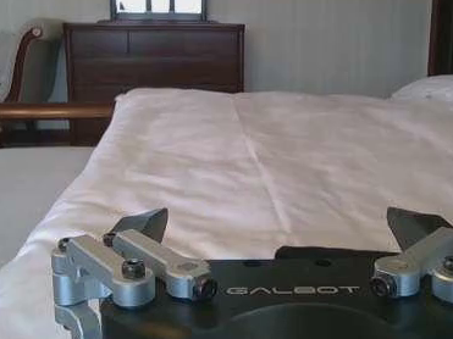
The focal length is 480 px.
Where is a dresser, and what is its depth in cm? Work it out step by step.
Location: (112, 57)
Edges: (66, 63), (242, 56)
Size in the image = sqrt((242 - 66)^2 + (63 - 56)^2) = 176 px
Real size ≈ 112.2 cm
Depth = focal length * real size / size in the image = 480 * 112.2 / 176 = 306.0 cm
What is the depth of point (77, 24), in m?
3.02
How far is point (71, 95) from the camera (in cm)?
308.6
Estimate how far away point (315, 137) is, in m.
1.01
